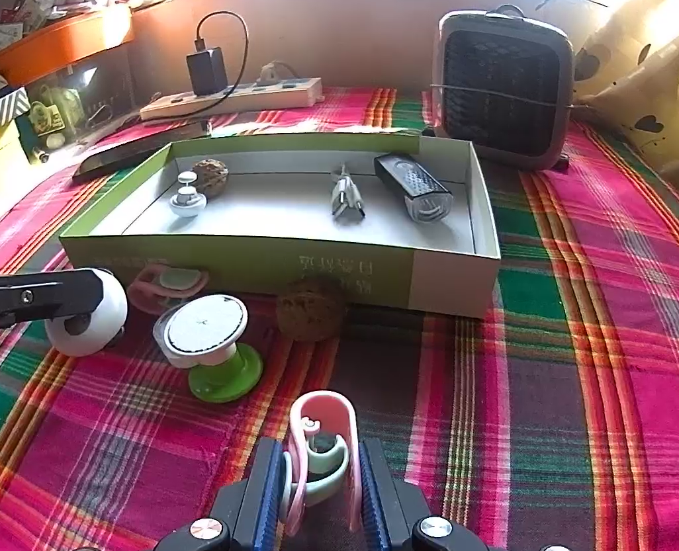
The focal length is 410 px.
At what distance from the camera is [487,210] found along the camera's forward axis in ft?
0.66

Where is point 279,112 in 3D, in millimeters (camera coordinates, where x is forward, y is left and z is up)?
(467, 69, 202)

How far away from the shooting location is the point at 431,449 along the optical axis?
136 millimetres

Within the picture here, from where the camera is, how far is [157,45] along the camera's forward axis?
0.60m

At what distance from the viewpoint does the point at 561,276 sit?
8.25 inches

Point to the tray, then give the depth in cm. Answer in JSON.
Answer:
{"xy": [252, 265], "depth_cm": 18.8}

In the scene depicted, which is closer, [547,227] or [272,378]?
[272,378]

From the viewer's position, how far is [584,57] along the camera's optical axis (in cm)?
42.1

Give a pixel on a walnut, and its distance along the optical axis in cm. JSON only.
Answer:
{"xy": [312, 316], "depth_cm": 16.6}

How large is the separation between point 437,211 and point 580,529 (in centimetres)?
18.7

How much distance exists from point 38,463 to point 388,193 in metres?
0.26

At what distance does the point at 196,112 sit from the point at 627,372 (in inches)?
21.44

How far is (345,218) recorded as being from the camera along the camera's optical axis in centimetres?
25.5

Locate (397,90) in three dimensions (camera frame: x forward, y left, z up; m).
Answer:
(0.550, -0.086, 0.273)

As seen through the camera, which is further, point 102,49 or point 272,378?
point 102,49

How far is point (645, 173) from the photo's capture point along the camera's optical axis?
1.188 ft

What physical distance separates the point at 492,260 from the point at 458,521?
0.10 metres

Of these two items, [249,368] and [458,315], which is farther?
[458,315]

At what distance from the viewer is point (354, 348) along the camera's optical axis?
0.574 ft
